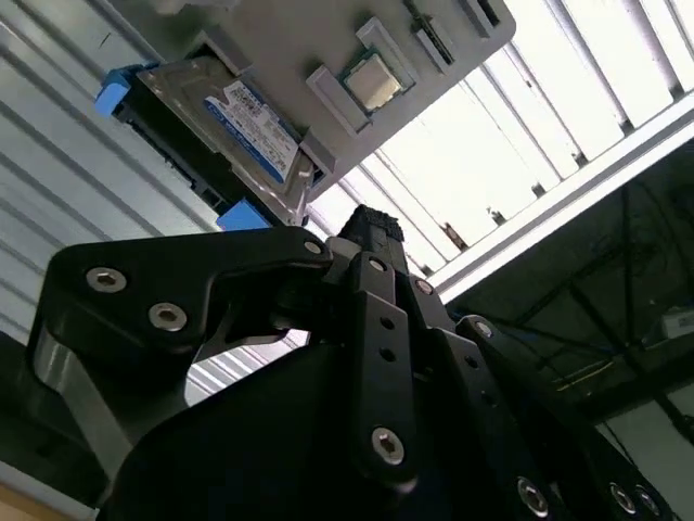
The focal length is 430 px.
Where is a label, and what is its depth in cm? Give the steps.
Pixel: (244, 114)
Opposite edges: (226, 97), (292, 163)
Span in the image = √((292 − 226)² + (163 − 97)²) = 93 px
Real span ≈ 5.4 cm
Depth = focal length × real span / span in the image = 430 × 5.4 / 93 = 25.0 cm
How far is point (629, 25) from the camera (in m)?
0.305
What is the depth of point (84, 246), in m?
0.077
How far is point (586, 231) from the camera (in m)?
1.281
